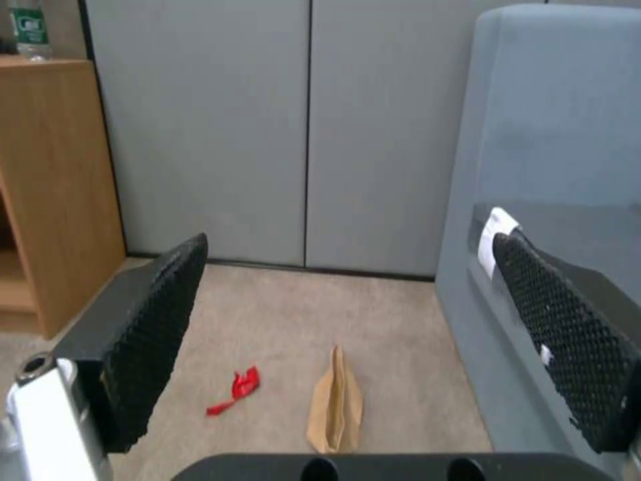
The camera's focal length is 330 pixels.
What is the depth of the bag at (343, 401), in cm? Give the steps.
Physical size ≈ 9.7 cm
Edges: (312, 396), (363, 404)
Size in pixels = √((363 - 312)² + (404 - 396)²) = 52 px
Depth = focal length × physical size / size in pixels = 330 × 9.7 / 52 = 61.6 cm
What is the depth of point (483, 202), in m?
0.673
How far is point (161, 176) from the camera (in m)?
0.907
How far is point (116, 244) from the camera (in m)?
0.918
